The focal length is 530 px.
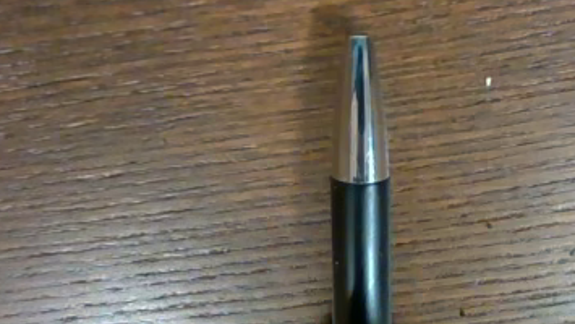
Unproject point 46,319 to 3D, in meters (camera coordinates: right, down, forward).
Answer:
(-0.042, 0.028, 0.099)

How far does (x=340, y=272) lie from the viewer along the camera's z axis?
0.08 metres

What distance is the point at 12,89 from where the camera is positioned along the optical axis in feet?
0.29

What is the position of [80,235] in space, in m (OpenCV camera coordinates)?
(-0.034, 0.012, 0.093)

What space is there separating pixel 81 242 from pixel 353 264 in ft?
0.15

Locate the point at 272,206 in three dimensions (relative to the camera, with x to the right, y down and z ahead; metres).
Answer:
(-0.002, 0.007, 0.086)

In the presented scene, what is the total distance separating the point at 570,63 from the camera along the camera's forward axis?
0.07 metres

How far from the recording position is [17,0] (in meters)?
0.08

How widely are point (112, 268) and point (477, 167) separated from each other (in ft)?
0.21

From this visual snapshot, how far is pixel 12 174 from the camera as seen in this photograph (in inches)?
3.61

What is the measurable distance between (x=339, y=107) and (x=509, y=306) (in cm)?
4.5

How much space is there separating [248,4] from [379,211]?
3.5cm

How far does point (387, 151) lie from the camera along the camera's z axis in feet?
0.26

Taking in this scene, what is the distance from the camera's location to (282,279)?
0.09 meters

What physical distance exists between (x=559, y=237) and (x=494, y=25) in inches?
1.41

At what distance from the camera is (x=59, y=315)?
9.9cm

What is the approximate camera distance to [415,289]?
86 mm
